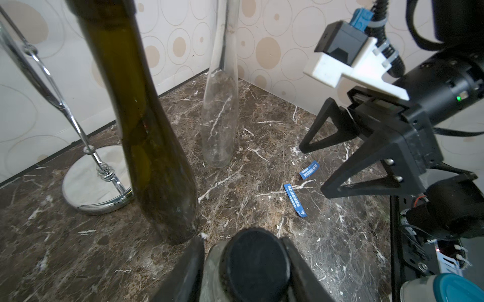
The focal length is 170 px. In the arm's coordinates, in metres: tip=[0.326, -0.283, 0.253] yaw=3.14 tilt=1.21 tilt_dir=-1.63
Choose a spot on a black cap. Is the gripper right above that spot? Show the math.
Black cap: at (257, 263)
Going straight down, the gripper lands at: (240, 245)
Offset right in the picture ≈ 0.003 m
Offset up in the picture ≈ -0.013 m
Picture right, in the arm's axes = (cos(yaw), sin(yaw)) = (cos(3.14), sin(3.14)) = (-1.000, 0.002)
Picture up, in the arm's axes = (-sin(yaw), cos(yaw)) = (-0.002, -1.000)
Move = offset right × picture right + offset up × picture up = 0.003 × (-1.000, 0.002) + (-0.013) × (-0.002, -1.000) = (-0.003, 0.013) m
Target = tip + move = (0.326, -0.283) + (-0.003, 0.013) = (0.323, -0.270) m
Length of the move = √((-0.003)² + 0.013²) = 0.013 m
Lined up (within 0.02 m)? 0.013 < 0.02, so yes
